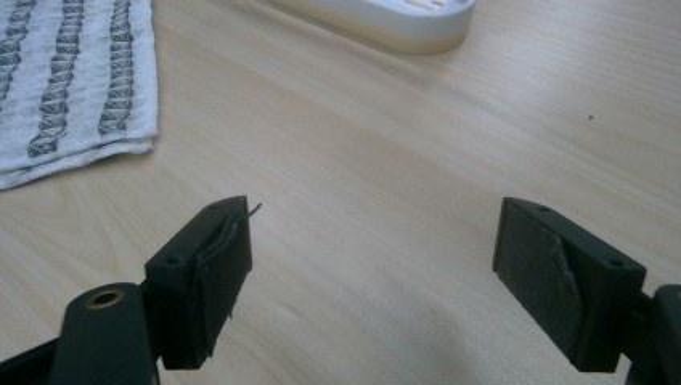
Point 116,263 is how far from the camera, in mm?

It's about 145 mm away.

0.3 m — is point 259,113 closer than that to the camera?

Yes

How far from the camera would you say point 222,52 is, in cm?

About 22.7 cm.

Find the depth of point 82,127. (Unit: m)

Looks like 0.183 m.

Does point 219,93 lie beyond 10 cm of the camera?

Yes

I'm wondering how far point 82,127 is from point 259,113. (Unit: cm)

Around 9.2 cm, point to point.

